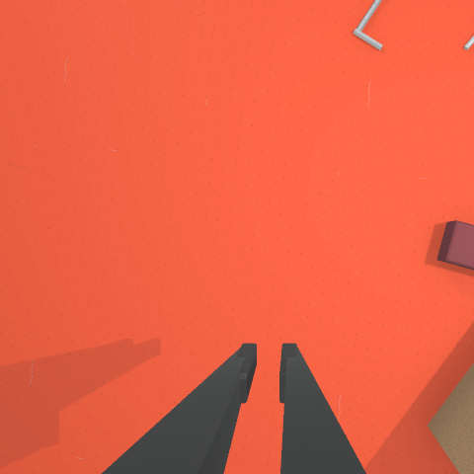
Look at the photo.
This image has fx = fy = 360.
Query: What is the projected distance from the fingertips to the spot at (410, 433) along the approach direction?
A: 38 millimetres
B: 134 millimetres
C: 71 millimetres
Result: B
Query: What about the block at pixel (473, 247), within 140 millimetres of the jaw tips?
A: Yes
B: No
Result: B
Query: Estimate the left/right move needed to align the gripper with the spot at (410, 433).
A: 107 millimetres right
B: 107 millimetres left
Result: A
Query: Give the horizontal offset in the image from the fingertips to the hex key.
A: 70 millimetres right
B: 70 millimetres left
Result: A
